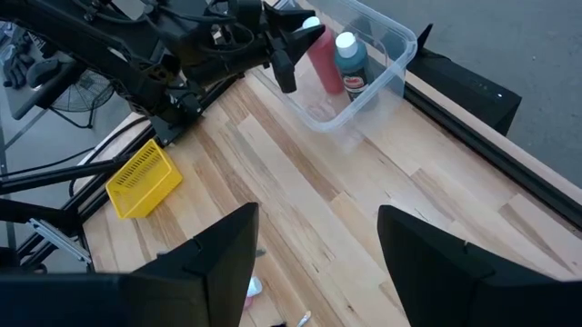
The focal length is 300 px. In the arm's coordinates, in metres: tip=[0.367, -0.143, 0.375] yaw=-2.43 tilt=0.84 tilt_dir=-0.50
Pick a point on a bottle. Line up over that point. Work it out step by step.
Bottle: pixel (326, 62)
Spot straight below the gripper: (393, 273)
Gap right in the picture ≈ -0.057 m
Gap up in the picture ≈ 0.323 m
Picture right, in the arm's axes = (cos(yaw), sin(yaw)) = (cos(-2.43), sin(-2.43)) = (-0.757, -0.653)
Picture up, in the arm's axes = (-sin(yaw), cos(yaw)) = (0.653, -0.757)
Move = gap right × picture right + gap up × picture up = -0.057 × (-0.757, -0.653) + 0.323 × (0.653, -0.757) = (0.254, -0.207) m
Goal = tip + move = (0.367, -0.143) + (0.254, -0.207) = (0.621, -0.350) m
Length of the move = √(0.254² + (-0.207)²) = 0.328 m
Already lined up (within 0.02 m)? 0.328 ≥ 0.02, so no
